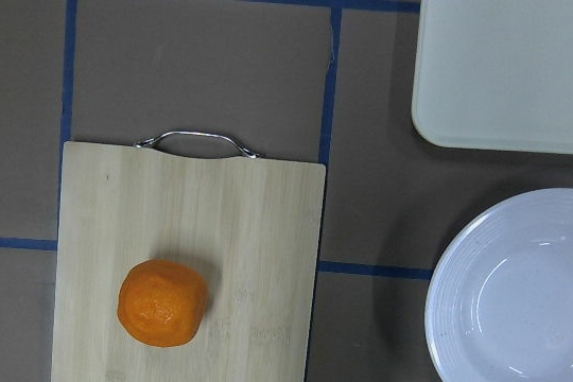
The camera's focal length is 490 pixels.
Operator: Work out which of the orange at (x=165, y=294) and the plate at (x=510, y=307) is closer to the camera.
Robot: The orange.
